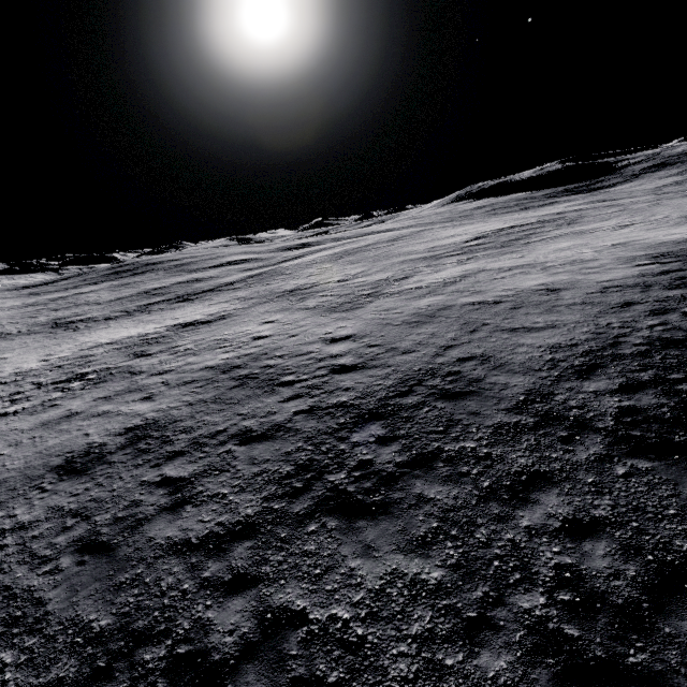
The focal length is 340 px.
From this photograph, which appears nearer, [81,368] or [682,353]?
[682,353]

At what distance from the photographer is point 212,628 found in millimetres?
5586

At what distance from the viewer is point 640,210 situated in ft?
93.5

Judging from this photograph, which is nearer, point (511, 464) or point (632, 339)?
point (511, 464)

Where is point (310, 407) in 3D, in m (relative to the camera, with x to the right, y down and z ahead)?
(-1.02, 1.99, 10.71)

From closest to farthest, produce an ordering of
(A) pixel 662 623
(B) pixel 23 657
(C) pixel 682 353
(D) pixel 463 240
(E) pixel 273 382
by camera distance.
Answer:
(A) pixel 662 623 → (B) pixel 23 657 → (C) pixel 682 353 → (E) pixel 273 382 → (D) pixel 463 240

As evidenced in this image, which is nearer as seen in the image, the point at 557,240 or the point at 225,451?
the point at 225,451

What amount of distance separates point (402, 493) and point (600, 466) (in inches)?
147

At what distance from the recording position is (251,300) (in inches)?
1251

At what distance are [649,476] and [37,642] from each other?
11093 millimetres

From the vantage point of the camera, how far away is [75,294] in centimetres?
7075

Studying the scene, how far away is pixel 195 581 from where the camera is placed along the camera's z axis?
6.35m

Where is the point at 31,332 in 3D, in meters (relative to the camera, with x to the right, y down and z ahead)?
(-34.89, -1.26, 38.44)

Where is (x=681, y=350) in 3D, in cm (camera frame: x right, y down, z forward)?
(842, 17, 857)

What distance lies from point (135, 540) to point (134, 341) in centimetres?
2258

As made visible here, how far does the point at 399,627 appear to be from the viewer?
5.00 m

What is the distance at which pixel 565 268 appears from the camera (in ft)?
53.3

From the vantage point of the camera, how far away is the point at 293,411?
10.7 m

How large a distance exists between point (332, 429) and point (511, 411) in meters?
4.57

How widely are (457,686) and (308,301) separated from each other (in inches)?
854

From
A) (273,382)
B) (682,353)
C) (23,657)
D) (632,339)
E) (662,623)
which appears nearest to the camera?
(662,623)

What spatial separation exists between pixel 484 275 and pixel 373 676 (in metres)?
17.7

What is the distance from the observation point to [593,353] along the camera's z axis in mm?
9375
